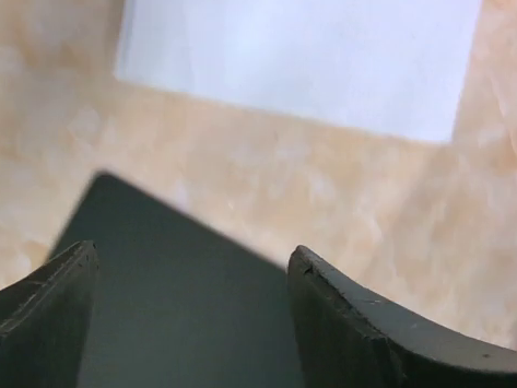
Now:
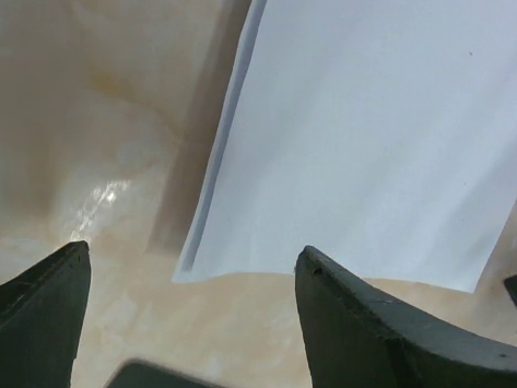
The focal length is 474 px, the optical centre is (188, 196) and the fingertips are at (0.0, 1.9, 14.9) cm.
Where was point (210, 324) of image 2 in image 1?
[170, 146]
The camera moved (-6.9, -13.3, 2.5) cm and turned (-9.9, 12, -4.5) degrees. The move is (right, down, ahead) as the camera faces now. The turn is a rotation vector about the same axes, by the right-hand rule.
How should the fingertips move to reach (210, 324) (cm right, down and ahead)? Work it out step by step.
Match in image 1: (170, 146)
Lens distortion: small
Without the rotation = (170, 146) rotated by (9.9, -12, 4.5) degrees = (73, 52)
Parallax in y = 52 − 324 = -272 px
Pixels from centre = 52 − 196 = -144 px
Depth = (focal length × move down − pixels from centre × move ahead) / parallax = (474 × (-13.3) − (-144) × 2.5) / (-272) = (-6304.2 − (-360)) / (-272) = -5944.2 / (-272) = 21.9 cm
Right of the camera = (x − centre x) × depth / focal length = (210 − 188) × 21.9 / 474 = 1.0 cm
Down from the camera = (y − centre y) × depth / focal length = (324 − 196) × 21.9 / 474 = 5.9 cm
Offset = (right, down, depth) − fingertips = (1.0, 5.9, 21.9) − (0.0, 1.9, 14.9) = (1.0, 4.0, 7.0) cm
Is that point where the fingertips would close? no
